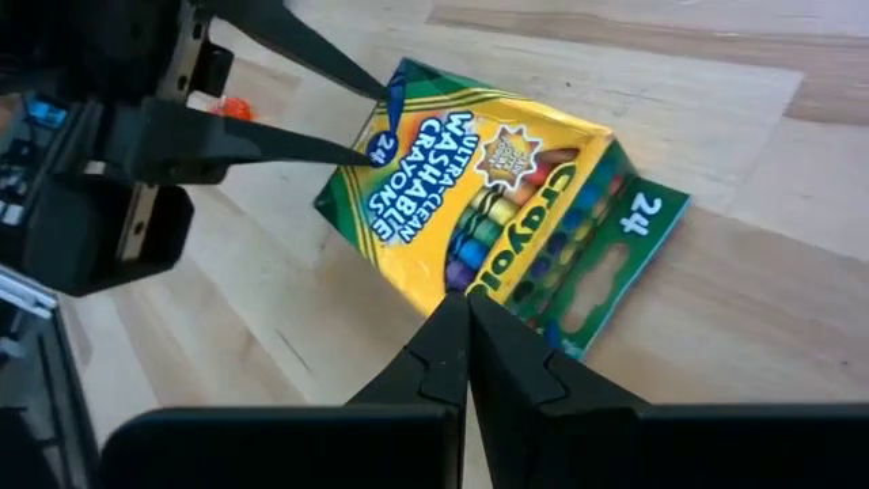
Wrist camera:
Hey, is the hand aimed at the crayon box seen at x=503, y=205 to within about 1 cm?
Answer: No
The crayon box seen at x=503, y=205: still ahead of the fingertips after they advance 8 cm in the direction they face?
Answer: No
